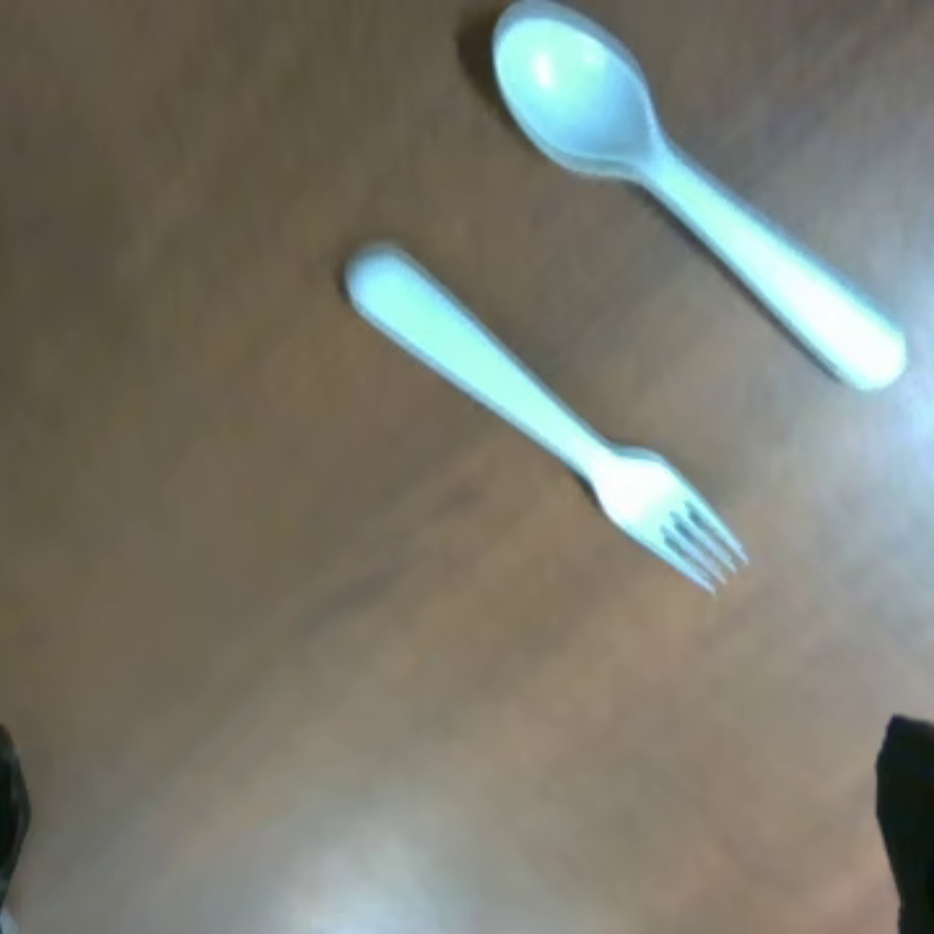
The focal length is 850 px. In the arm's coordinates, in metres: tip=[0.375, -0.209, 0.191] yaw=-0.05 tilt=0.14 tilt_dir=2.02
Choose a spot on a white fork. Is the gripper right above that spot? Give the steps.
White fork: pixel (652, 502)
Where the gripper would land: (470, 393)
Error right in the picture ≈ 0.063 m
Error up in the picture ≈ -0.037 m
Picture right, in the arm's axes = (cos(yaw), sin(yaw)) = (cos(-0.05), sin(-0.05)) = (0.999, -0.050)
Picture up, in the arm's axes = (-sin(yaw), cos(yaw)) = (0.050, 0.999)
Move = error right × picture right + error up × picture up = 0.063 × (0.999, -0.050) + (-0.037) × (0.050, 0.999) = (0.061, -0.040) m
Target = tip + move = (0.375, -0.209) + (0.061, -0.040) = (0.436, -0.249) m
Distance to move = √(0.061² + (-0.040)²) = 0.073 m
Lined up (within 0.02 m)? 0.073 ≥ 0.02, so no
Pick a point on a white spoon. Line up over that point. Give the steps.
White spoon: pixel (572, 76)
Where the gripper would land: (470, 393)
Error right in the picture ≈ 0.028 m
Error up in the picture ≈ 0.097 m
Picture right, in the arm's axes = (cos(yaw), sin(yaw)) = (cos(-0.05), sin(-0.05)) = (0.999, -0.050)
Picture up, in the arm's axes = (-sin(yaw), cos(yaw)) = (0.050, 0.999)
Move = error right × picture right + error up × picture up = 0.028 × (0.999, -0.050) + 0.097 × (0.050, 0.999) = (0.033, 0.096) m
Target = tip + move = (0.375, -0.209) + (0.033, 0.096) = (0.408, -0.113) m
Distance to move = √(0.033² + 0.096²) = 0.102 m
Lined up already (within 0.02 m)? 0.102 ≥ 0.02, so no
